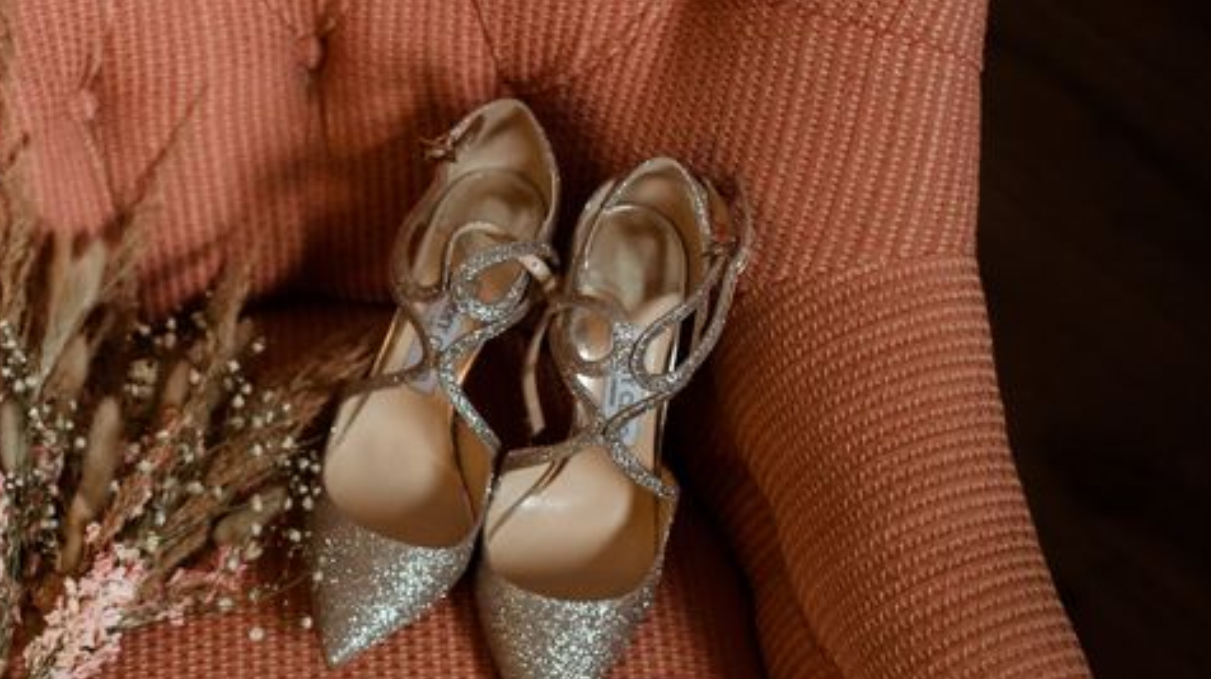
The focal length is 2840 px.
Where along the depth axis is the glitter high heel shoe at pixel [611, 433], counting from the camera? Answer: 1.154m
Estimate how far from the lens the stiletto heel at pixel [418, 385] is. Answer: 1.189m
